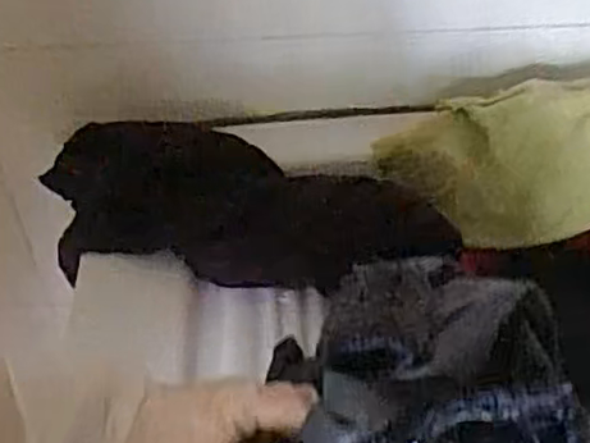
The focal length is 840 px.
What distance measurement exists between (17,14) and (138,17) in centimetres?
8.7

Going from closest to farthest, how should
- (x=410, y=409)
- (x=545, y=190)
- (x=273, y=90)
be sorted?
(x=410, y=409) → (x=545, y=190) → (x=273, y=90)

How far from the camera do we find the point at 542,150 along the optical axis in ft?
1.96

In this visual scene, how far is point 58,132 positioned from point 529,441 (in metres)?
0.47

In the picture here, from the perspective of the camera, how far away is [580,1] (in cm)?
62.5

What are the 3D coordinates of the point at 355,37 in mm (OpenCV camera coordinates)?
(46, -140, 640)

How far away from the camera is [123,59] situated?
64.6 cm

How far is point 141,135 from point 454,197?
238 millimetres

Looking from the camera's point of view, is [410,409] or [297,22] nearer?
[410,409]

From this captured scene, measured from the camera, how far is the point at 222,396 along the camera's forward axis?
376 mm

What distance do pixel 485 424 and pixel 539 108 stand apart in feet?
1.06

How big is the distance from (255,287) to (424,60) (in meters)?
0.22

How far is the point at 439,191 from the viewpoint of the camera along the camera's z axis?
623 mm

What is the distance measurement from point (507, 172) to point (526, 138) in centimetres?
2.8

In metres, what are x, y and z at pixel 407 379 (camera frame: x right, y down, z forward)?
(0.047, 0.065, 0.348)

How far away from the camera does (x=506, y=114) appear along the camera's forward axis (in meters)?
0.60

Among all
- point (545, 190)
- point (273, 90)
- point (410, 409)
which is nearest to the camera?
point (410, 409)

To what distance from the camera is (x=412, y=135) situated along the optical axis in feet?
2.04

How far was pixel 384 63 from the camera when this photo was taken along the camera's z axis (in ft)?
2.16

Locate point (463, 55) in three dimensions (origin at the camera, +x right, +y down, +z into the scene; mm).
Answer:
(132, -129, 655)

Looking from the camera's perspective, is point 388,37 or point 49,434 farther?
point 388,37

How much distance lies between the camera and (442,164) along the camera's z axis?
0.61 metres
